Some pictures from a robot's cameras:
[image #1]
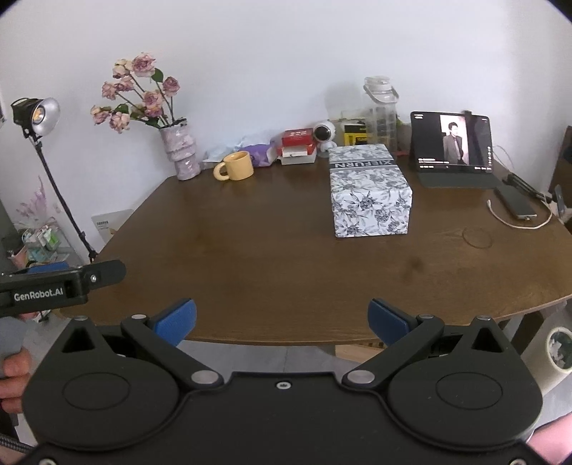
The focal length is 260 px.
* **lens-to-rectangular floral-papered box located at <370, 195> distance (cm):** 46.5
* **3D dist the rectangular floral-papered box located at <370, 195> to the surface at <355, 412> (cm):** 45.9
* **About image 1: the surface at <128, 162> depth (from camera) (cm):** 111.2
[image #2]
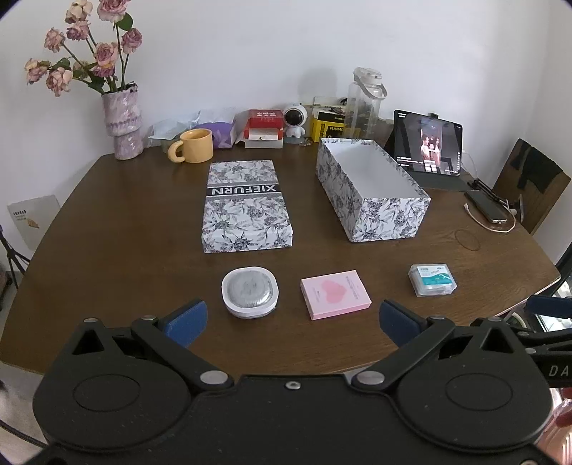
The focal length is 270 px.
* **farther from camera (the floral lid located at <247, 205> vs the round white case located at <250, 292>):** floral lid
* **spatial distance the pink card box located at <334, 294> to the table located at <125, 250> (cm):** 38.9
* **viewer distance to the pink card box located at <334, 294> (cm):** 38.5
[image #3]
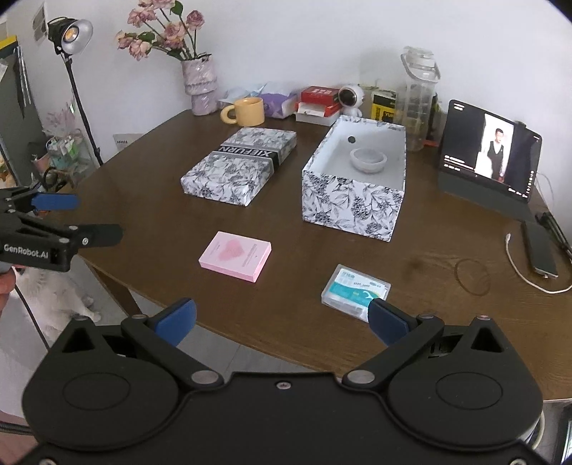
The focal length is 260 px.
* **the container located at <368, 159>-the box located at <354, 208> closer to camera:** box
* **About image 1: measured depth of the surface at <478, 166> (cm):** 64.0
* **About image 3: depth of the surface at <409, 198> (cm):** 48.7
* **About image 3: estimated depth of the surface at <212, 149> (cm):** 68.7
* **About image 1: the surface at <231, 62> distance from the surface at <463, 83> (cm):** 86.9
